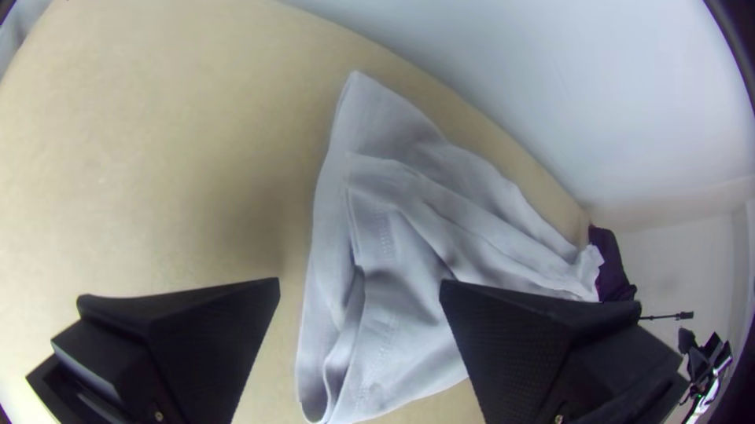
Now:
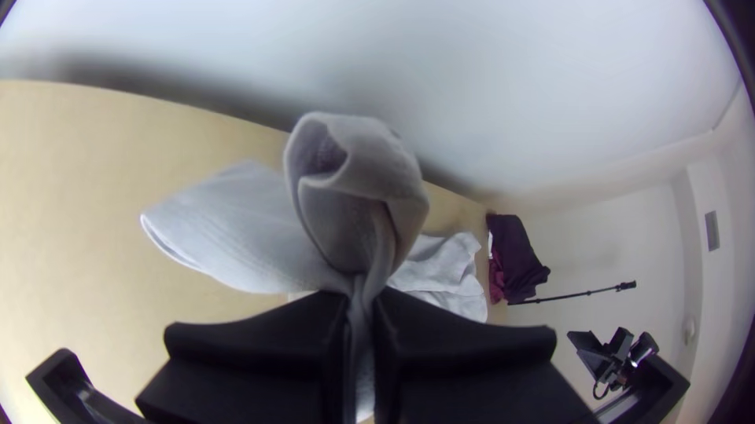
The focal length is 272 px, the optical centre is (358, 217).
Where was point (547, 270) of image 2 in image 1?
[635, 289]
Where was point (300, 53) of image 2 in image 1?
[483, 30]
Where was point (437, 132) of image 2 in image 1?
[570, 137]
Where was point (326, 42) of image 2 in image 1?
[513, 26]
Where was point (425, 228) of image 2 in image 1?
[565, 234]
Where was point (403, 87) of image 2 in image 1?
[561, 88]
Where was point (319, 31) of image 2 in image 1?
[510, 13]
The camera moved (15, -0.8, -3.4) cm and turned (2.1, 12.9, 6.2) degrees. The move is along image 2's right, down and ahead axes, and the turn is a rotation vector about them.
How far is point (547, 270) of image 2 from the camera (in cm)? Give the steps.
Same point in image 1: (635, 289)
Lens distortion: too large to triangulate
Depth ≈ 64.2 cm
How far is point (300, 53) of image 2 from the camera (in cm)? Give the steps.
Same point in image 1: (483, 30)
Lens distortion: too large to triangulate
Depth ≈ 32.1 cm
